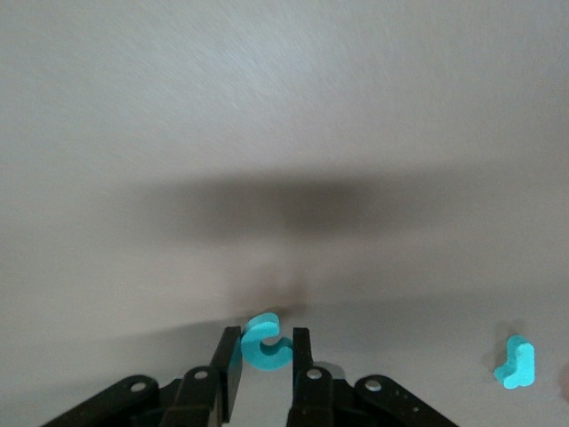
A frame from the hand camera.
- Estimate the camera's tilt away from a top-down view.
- 13°
